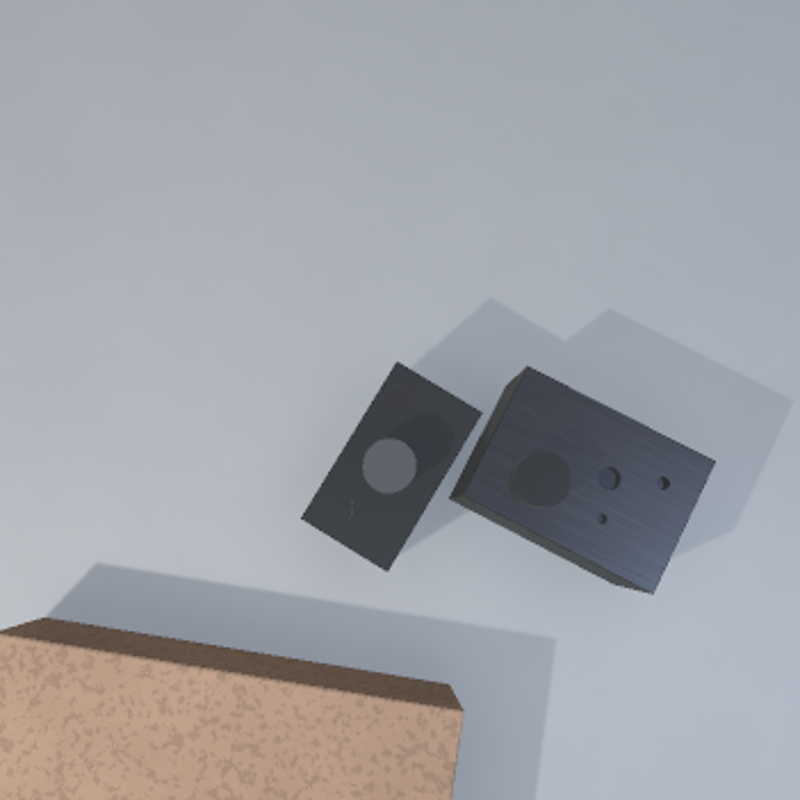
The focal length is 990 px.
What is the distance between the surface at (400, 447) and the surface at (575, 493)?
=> 8.3 centimeters
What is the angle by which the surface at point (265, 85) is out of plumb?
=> 90 degrees
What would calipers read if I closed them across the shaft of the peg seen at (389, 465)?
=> 2.1 centimeters
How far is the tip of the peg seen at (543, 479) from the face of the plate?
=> 2.0 centimeters
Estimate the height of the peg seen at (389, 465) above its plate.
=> 2.2 centimeters
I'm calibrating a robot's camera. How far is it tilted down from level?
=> 83 degrees
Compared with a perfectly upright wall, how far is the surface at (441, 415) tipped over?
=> 90 degrees
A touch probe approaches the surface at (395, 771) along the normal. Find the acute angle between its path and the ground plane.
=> 90 degrees
